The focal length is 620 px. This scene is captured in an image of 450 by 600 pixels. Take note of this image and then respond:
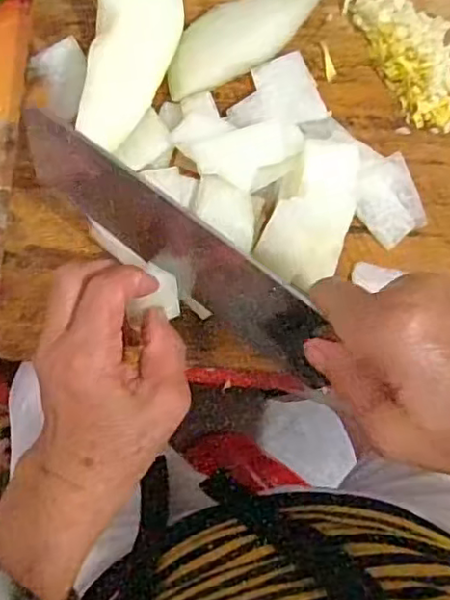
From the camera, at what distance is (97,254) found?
408 millimetres

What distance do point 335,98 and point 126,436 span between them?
28.0 cm

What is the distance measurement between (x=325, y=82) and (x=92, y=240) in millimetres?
204

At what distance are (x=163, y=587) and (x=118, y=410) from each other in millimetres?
145

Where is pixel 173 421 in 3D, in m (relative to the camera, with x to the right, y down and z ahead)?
(-0.027, 0.062, 0.324)

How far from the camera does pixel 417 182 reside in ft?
1.41

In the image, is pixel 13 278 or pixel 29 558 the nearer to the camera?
pixel 29 558

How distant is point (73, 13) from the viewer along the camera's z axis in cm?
43.1

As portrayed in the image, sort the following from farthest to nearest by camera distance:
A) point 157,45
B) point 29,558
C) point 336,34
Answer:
1. point 336,34
2. point 157,45
3. point 29,558

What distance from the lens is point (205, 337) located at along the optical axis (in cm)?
40.9

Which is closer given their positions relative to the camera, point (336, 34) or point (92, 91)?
point (92, 91)

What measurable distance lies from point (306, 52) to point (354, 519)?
0.32 metres

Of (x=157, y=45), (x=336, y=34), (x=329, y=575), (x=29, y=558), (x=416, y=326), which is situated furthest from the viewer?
(x=336, y=34)

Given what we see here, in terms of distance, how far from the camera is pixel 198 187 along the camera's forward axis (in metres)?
0.41

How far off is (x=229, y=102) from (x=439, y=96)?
15.0 cm

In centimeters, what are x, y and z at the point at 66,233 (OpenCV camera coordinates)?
(-10.6, -4.5, 40.7)

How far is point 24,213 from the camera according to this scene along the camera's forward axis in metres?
0.40

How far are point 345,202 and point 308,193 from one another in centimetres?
2.5

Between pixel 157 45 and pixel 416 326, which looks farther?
pixel 157 45

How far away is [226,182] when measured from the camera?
406mm

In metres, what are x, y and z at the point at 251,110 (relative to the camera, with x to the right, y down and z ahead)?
(0.019, -0.131, 0.418)

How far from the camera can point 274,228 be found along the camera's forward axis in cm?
39.0

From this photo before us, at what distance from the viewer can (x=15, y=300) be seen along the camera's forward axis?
40.0cm
